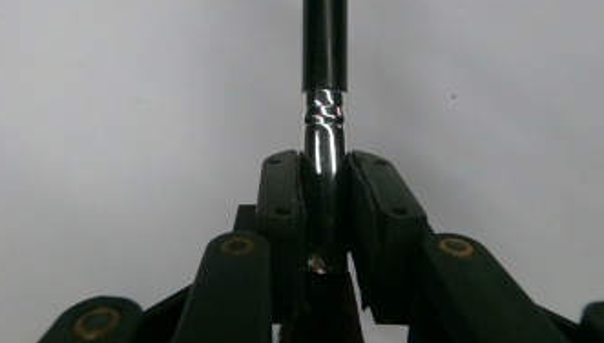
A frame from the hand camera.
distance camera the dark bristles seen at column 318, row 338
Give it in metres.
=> around 0.085 metres
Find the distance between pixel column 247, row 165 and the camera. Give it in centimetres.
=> around 16.1 centimetres
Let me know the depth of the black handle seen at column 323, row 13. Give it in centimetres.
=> around 9.2 centimetres
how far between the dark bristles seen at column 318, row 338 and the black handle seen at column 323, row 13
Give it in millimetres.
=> around 73 millimetres
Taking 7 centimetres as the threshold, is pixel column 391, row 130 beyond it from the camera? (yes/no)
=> yes
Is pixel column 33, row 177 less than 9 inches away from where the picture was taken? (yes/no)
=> yes
